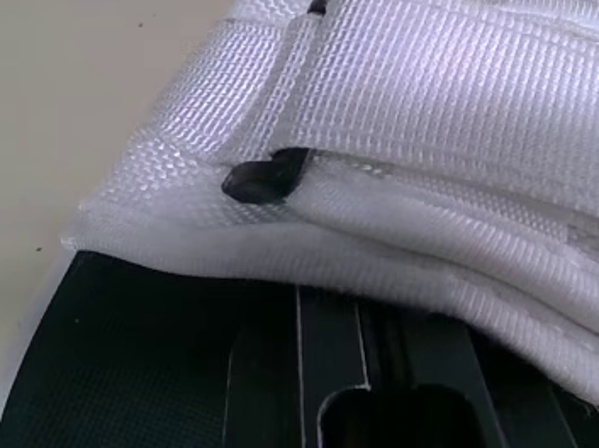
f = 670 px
depth of the spot at (243, 55)	8 cm
the spot at (316, 321) z-depth	7 cm
sensor-to-spot at (226, 192) distance	7 cm
the spot at (89, 418) z distance from camera	9 cm
